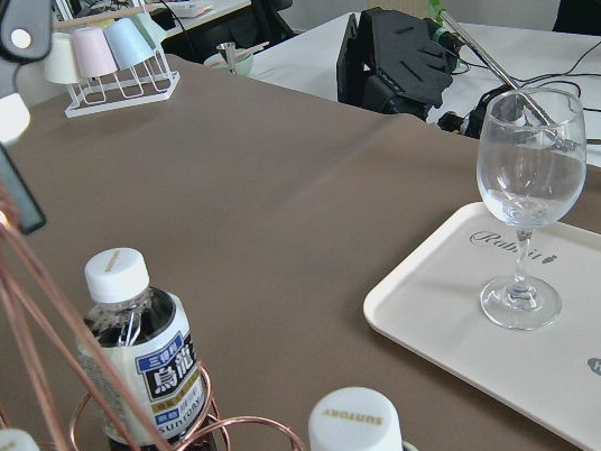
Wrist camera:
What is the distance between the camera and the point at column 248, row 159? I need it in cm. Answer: 80.6 centimeters
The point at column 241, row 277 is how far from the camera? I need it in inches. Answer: 23.0 inches
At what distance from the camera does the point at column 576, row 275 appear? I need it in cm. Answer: 48.4 centimeters
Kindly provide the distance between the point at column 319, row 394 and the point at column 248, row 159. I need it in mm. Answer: 449 millimeters
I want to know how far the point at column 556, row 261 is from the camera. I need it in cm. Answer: 50.4 centimeters
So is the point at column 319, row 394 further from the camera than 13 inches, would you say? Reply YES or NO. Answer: YES
